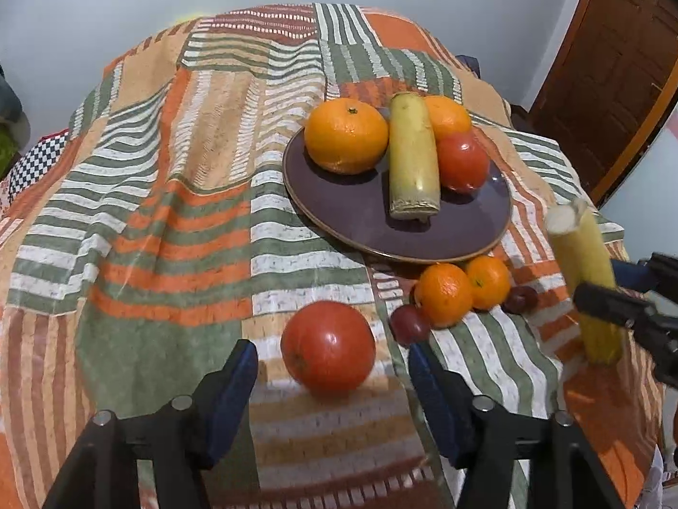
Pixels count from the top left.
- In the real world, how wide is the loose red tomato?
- About 4.5 cm.
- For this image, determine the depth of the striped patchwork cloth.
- About 17.8 cm.
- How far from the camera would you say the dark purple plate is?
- About 19.7 cm.
